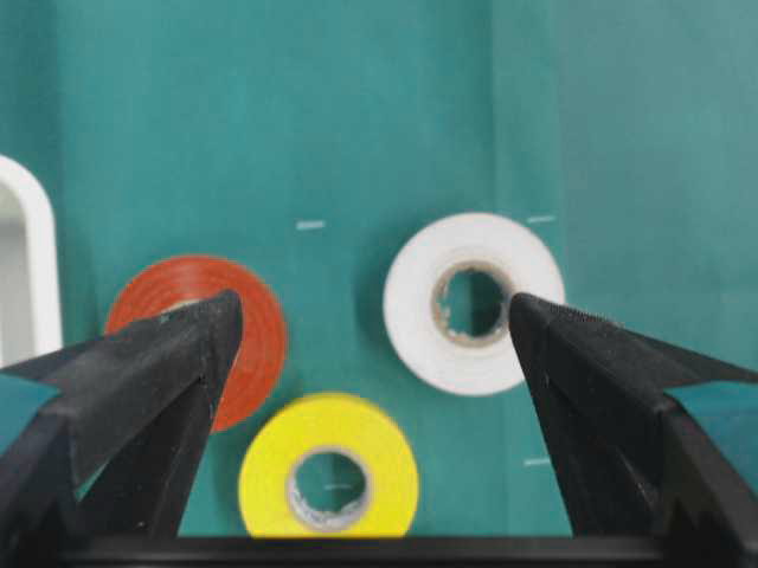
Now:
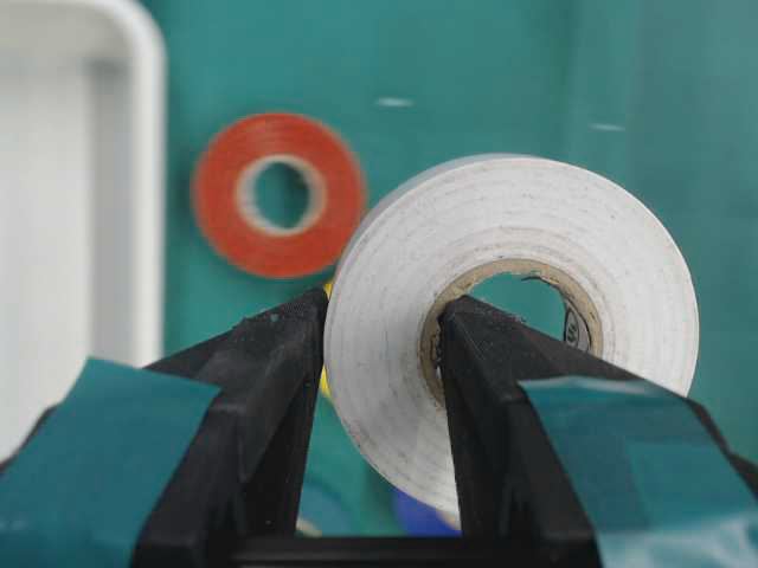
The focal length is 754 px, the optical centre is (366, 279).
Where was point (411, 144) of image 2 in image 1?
[334, 265]
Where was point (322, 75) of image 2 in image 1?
[231, 205]
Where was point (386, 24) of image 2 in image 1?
[291, 144]
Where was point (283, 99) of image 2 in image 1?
[193, 236]
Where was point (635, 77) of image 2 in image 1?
[563, 162]
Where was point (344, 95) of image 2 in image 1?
[256, 223]
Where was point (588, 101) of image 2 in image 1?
[516, 194]
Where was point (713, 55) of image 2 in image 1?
[645, 126]
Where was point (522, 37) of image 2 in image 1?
[436, 137]
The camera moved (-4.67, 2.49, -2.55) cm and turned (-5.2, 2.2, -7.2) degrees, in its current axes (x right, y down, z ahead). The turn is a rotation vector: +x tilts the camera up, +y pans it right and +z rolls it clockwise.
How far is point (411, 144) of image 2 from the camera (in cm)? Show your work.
Same point in image 1: (334, 265)
Lens distortion: small
Without the rotation = (334, 265) rotated by (5.2, -2.2, 7.2) degrees = (311, 191)
Disparity in x = 311 − 411 = -100 px
Pixels from centre = 311 − 366 = -55 px
Depth = (focal length × move right − pixels from centre × move ahead) ÷ disparity = (754 × (-4.67) − (-55) × (-2.55)) ÷ (-100) = (-3521.18 − 140.25) ÷ (-100) = -3661.43 ÷ (-100) = 36.6 cm
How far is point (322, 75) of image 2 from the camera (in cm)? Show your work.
Same point in image 1: (231, 205)
Lens distortion: small
Without the rotation = (231, 205) rotated by (5.2, -2.2, 7.2) degrees = (214, 116)
Disparity in x = 214 − 322 = -108 px
Pixels from centre = 214 − 366 = -152 px
Depth = (focal length × move right − pixels from centre × move ahead) ÷ disparity = (754 × (-4.67) − (-152) × (-2.55)) ÷ (-108) = (-3521.18 − 387.6) ÷ (-108) = -3908.78 ÷ (-108) = 36.2 cm
